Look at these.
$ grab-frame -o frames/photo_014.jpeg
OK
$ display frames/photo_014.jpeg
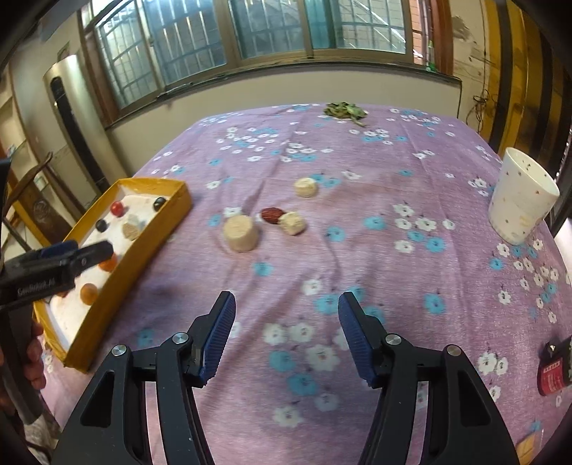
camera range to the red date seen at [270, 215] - 25.2 cm
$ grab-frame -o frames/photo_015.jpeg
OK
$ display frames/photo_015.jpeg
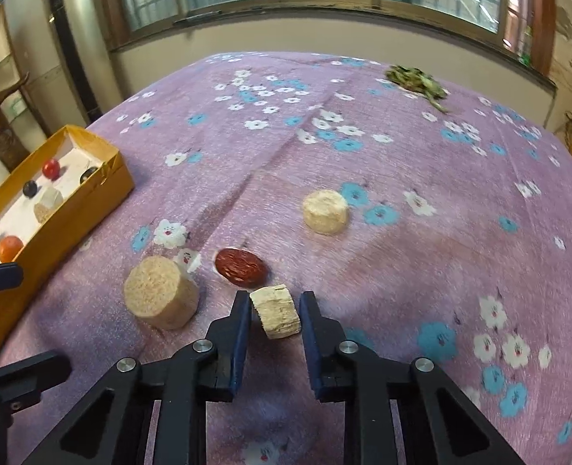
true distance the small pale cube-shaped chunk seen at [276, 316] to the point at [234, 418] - 5.5 cm
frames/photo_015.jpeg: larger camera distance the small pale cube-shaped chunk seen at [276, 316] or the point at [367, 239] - The point at [367, 239]
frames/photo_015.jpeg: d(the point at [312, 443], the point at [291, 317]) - 6.3 cm
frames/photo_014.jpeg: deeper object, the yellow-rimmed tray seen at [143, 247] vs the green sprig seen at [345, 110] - The green sprig
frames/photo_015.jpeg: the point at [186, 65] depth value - 120.1 cm
